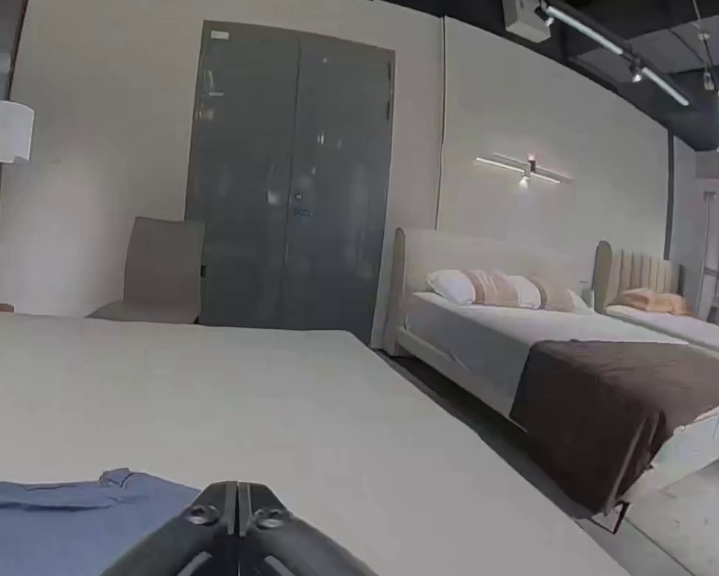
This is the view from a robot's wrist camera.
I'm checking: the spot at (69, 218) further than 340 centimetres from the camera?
nope
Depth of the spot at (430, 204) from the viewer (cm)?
324.1 centimetres
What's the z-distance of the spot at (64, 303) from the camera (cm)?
230.6 centimetres
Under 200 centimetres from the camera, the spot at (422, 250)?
nope
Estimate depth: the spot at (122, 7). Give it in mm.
2188 millimetres
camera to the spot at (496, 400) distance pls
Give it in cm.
190.7 centimetres
